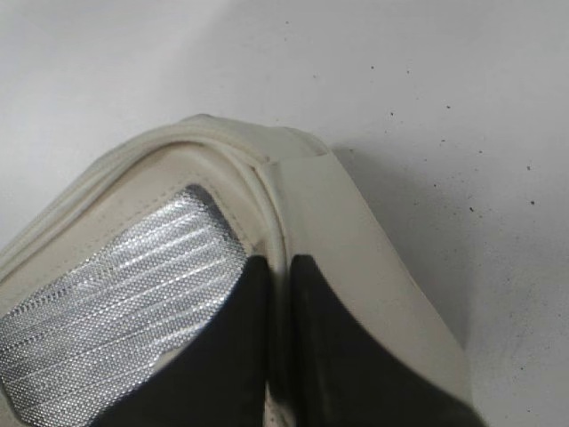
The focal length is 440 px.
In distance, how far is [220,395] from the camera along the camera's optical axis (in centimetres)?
6.1

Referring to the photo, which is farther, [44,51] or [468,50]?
[44,51]

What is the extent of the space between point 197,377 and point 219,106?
0.24 m

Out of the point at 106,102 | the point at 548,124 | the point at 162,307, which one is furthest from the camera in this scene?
the point at 106,102

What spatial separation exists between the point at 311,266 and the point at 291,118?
184mm

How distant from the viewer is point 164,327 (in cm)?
18.3

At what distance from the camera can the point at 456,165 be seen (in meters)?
0.25

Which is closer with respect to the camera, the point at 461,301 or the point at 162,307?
the point at 162,307

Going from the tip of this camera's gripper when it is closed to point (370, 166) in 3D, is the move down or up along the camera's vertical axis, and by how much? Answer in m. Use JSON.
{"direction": "up", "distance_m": 0.044}

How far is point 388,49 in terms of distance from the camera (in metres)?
0.26

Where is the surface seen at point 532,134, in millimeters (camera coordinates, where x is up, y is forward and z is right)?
(34, 237, 132)

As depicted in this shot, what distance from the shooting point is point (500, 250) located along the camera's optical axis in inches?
9.54

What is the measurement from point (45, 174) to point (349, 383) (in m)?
0.34

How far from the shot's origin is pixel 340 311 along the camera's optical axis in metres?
0.09

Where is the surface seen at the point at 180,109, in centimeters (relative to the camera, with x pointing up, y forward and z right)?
(6.0, 30.2, -7.3)

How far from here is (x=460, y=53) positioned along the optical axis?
0.25 m

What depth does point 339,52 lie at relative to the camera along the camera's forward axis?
268 millimetres

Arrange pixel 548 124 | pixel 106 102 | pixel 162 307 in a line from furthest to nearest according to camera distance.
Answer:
pixel 106 102 → pixel 548 124 → pixel 162 307

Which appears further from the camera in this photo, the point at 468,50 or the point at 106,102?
the point at 106,102

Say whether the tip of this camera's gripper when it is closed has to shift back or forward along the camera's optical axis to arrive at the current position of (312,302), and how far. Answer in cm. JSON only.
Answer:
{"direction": "back", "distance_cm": 3.1}

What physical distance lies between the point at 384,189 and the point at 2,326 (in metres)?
0.21

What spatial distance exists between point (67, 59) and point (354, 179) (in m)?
0.24

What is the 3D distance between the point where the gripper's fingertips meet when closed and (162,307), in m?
0.08

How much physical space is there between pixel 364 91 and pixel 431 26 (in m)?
0.05

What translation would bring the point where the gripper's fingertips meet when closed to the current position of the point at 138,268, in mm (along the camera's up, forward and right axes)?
(-5, 65, -62)

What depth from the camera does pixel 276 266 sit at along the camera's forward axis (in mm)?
116

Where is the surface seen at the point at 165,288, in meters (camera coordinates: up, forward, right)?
(-0.038, 0.183, -0.050)
